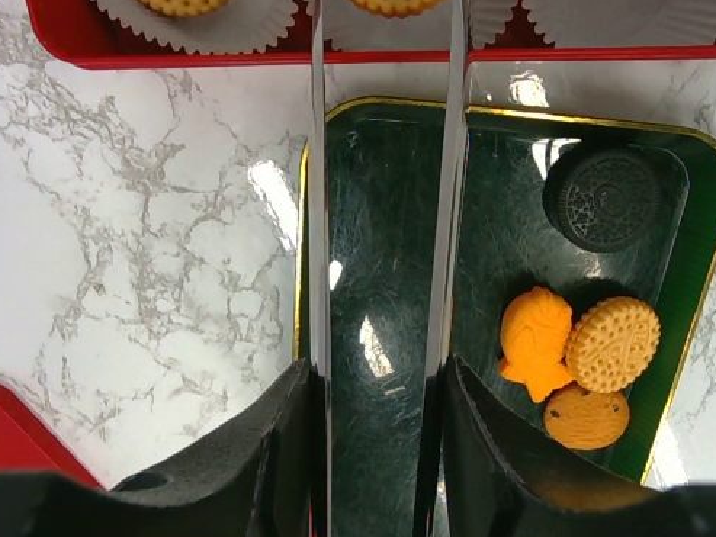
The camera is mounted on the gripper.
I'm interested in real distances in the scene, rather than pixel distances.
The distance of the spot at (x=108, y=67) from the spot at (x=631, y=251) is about 8.9 inches.
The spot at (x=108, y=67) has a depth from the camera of 7.7 inches.
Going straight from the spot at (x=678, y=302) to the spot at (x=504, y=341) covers 3.3 inches.
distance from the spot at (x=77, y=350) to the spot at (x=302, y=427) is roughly 9.0 inches
